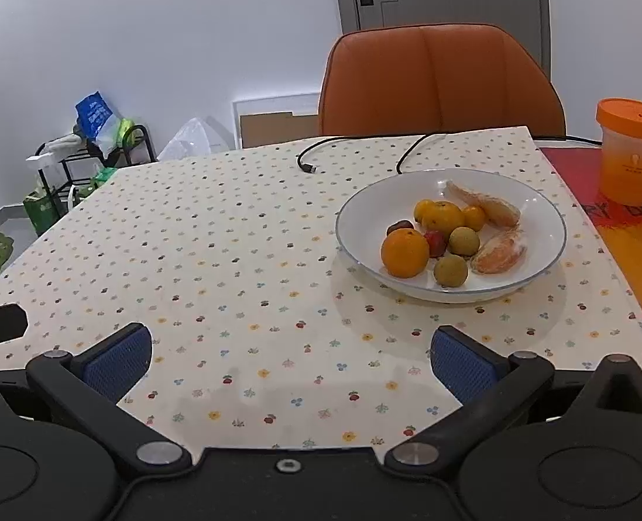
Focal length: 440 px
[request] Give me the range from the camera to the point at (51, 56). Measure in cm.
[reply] It's roughly 172.9 cm from the lens.
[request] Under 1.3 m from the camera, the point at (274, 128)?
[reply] No.
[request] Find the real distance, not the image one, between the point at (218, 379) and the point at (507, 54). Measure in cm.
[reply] roughly 74.0 cm
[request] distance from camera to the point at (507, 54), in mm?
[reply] Approximately 694 mm.
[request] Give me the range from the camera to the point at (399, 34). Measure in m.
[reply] The point at (399, 34) sits about 0.722 m away.
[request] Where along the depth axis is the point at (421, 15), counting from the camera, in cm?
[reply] 149.4 cm or so.
